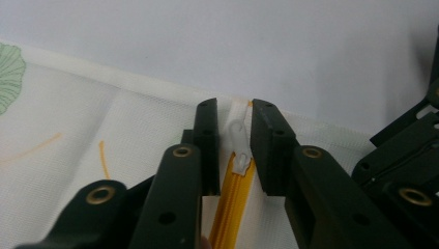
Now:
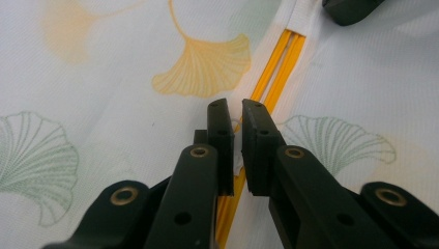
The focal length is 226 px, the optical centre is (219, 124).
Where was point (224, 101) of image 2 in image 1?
on the gripper
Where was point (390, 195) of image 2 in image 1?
on the gripper
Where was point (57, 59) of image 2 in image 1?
out of view
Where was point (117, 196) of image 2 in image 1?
on the gripper
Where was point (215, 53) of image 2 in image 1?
hidden
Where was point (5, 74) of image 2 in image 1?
out of view
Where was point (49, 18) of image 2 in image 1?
out of view
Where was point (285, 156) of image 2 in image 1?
on the gripper
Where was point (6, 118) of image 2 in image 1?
out of view
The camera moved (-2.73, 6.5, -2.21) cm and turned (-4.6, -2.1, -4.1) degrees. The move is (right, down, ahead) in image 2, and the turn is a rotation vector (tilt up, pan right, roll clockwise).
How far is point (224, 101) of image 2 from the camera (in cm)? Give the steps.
Match in image 1: it moves with the camera, so can't triangulate
Depth by eye: about 9.7 cm
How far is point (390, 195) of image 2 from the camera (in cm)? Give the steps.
Match in image 1: it moves with the camera, so can't triangulate
Depth by eye: about 5.7 cm
